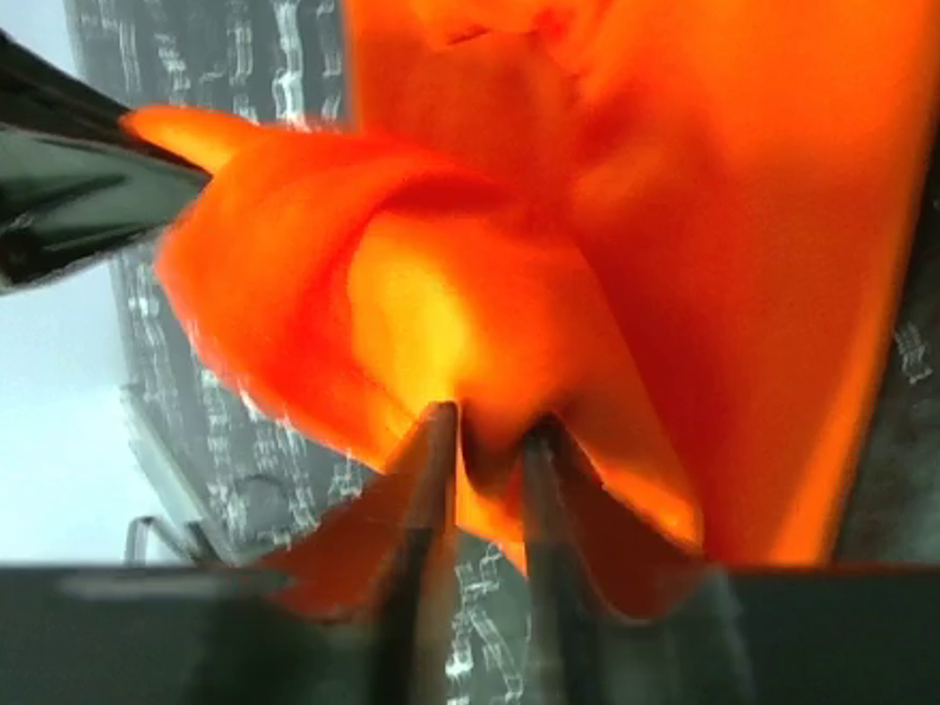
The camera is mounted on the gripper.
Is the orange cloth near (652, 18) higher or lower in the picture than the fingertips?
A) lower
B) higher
B
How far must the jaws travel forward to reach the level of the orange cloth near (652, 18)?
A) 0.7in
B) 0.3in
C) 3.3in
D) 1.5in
C
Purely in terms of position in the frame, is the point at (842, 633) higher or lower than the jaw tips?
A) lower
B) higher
A
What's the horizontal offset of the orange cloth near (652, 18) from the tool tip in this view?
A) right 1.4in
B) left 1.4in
A
